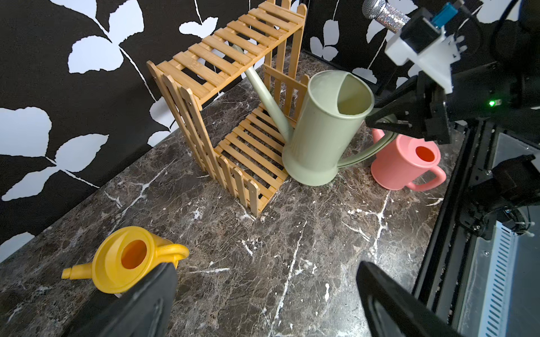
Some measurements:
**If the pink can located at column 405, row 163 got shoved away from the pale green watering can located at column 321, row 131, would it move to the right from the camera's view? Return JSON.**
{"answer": "yes"}

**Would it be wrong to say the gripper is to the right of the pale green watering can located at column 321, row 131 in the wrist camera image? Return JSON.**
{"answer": "yes"}

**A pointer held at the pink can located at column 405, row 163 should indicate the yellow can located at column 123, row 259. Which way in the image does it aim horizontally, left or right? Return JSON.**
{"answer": "left"}

